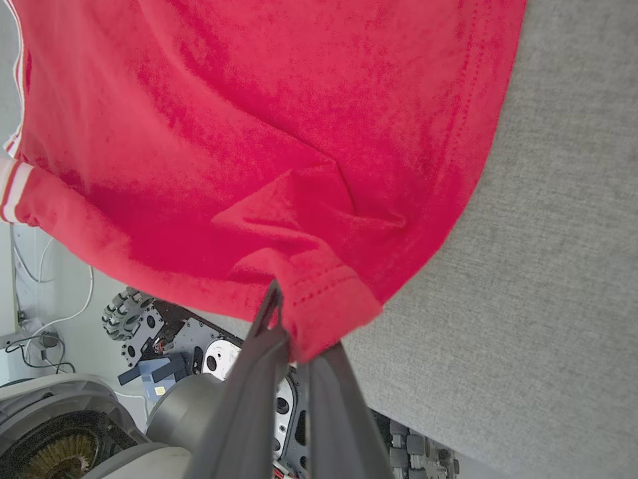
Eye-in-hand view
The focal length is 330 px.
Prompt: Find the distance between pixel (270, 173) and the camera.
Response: approx. 161mm

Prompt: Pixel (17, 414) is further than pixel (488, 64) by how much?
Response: approx. 152mm

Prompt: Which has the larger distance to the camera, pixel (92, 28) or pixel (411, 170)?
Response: pixel (92, 28)

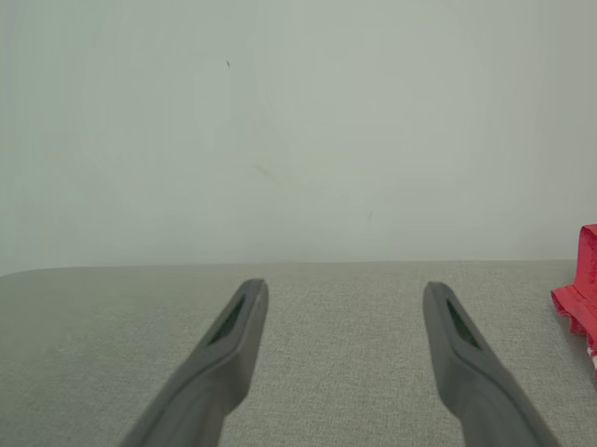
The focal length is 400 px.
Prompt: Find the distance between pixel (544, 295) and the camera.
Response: approx. 339mm

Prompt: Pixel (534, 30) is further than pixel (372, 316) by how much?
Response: approx. 110mm

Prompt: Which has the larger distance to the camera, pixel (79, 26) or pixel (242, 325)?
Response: pixel (79, 26)

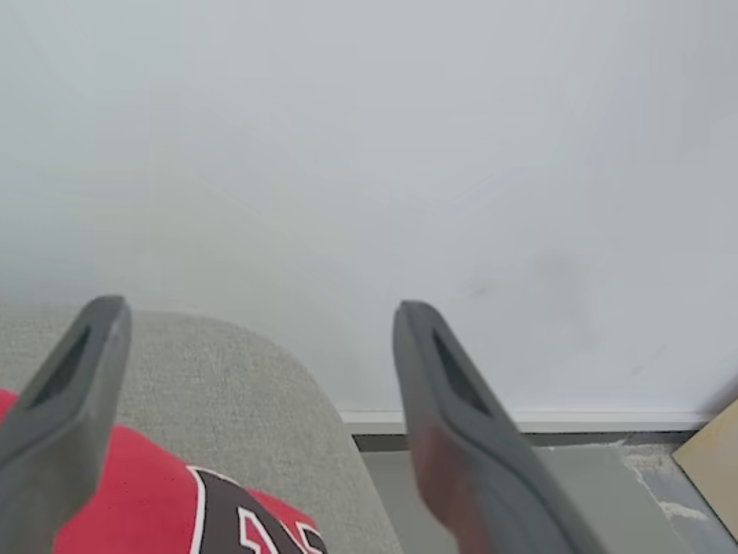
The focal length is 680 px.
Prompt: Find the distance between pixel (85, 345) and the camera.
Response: approx. 92mm

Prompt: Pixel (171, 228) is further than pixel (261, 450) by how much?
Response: approx. 152mm

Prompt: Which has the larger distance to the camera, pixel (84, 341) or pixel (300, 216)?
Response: pixel (300, 216)

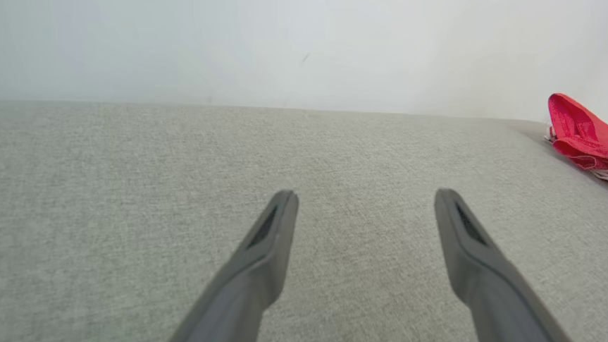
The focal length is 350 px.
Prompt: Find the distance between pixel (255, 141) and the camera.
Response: approx. 248mm

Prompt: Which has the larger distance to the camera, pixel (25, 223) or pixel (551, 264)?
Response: pixel (551, 264)

